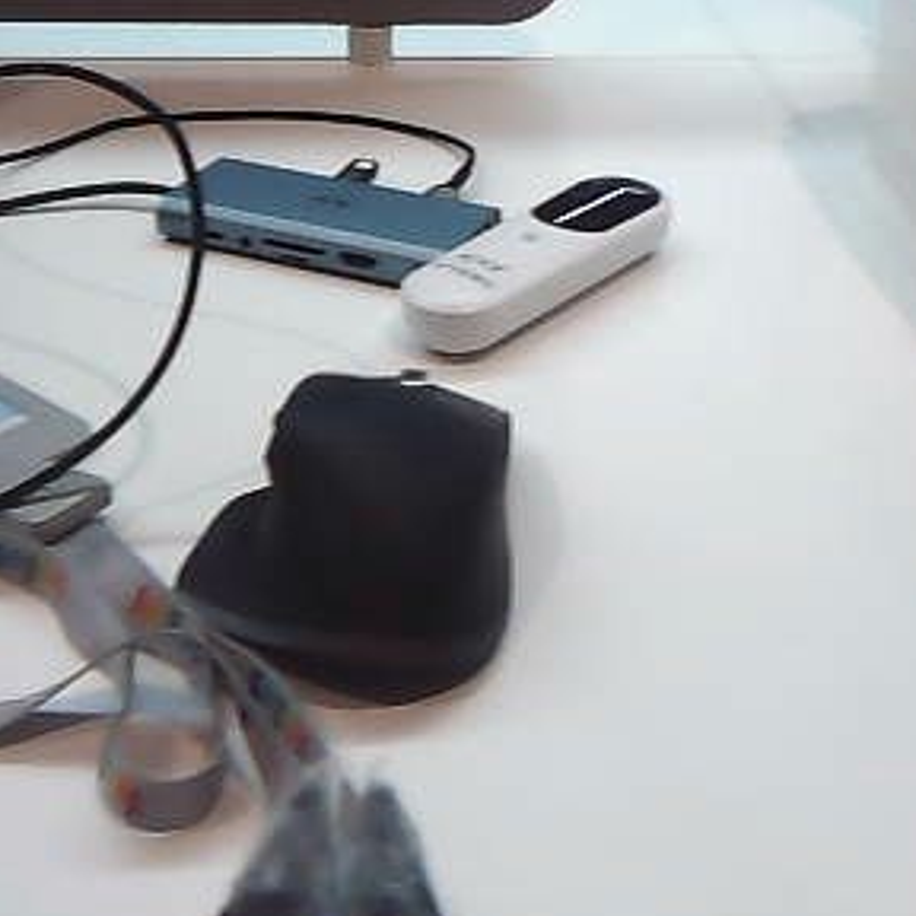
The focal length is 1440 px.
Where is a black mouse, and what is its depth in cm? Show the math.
Pixel: (357, 532)
Edge pixels: (265, 461), (510, 615)
Apparent size = √((510 − 265)² + (615 − 461)²) = 289 px
Physical size ≈ 7.1 cm
Depth = focal length × physical size / apparent size = 1440 × 7.1 / 289 = 35.4 cm
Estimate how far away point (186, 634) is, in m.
0.332
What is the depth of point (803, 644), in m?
0.356
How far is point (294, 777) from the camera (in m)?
0.299
